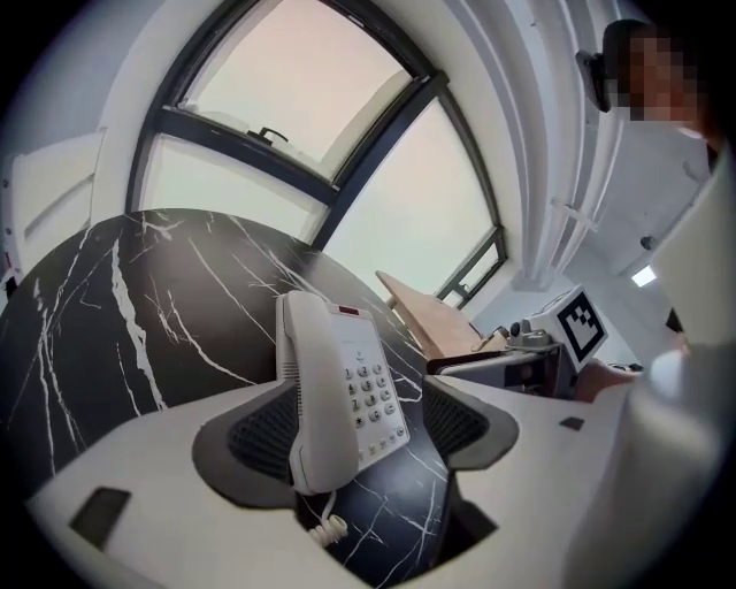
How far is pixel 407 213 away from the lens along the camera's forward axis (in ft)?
3.55

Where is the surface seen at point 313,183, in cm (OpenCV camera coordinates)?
(-23.4, -50.1, 68.4)

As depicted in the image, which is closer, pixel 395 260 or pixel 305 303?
pixel 305 303

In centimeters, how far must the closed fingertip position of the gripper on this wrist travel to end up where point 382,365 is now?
14.5

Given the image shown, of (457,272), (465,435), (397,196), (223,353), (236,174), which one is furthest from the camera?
(457,272)

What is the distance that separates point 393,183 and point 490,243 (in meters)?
1.46

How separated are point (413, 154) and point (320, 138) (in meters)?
0.53

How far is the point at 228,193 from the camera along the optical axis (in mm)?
568

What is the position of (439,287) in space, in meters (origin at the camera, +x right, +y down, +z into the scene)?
(0.860, -0.092, 1.915)

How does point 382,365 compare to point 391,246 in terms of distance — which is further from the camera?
point 391,246

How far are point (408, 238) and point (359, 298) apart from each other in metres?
0.93

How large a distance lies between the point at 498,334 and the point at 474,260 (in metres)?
1.56

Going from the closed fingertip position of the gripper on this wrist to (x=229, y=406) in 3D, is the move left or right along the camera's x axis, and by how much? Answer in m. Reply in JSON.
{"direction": "left", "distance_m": 0.054}

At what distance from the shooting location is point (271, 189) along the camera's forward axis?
0.65 m

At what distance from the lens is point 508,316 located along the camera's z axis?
8.811 ft

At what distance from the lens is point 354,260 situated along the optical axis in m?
1.16

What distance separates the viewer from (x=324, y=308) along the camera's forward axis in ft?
0.66

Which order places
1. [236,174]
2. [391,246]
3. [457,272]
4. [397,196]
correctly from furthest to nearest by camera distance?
[457,272] > [391,246] > [397,196] > [236,174]

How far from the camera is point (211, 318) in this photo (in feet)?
0.58

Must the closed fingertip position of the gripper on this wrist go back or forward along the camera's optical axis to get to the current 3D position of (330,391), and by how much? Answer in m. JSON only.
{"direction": "forward", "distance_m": 0.027}

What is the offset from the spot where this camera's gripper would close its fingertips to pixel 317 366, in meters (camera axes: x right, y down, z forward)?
(-0.050, 0.010, 0.033)

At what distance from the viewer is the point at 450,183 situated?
104.4 cm

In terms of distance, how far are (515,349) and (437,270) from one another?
1.64 m

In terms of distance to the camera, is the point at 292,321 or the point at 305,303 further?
the point at 305,303

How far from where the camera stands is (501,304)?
280.9cm

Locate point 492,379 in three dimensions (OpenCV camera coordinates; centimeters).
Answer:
(11.8, 7.8, 13.1)

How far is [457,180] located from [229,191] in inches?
54.97
